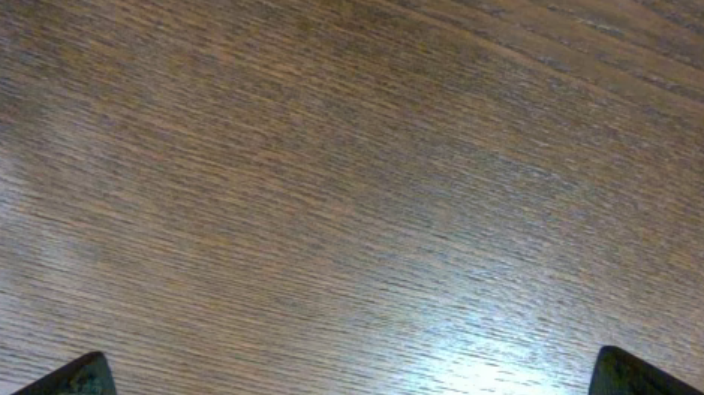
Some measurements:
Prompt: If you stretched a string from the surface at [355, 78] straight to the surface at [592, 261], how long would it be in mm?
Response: Around 90 mm

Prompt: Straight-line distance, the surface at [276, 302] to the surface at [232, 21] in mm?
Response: Around 80 mm

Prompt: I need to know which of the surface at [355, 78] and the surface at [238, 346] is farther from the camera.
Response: The surface at [238, 346]

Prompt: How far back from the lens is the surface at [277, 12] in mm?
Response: Around 121 mm

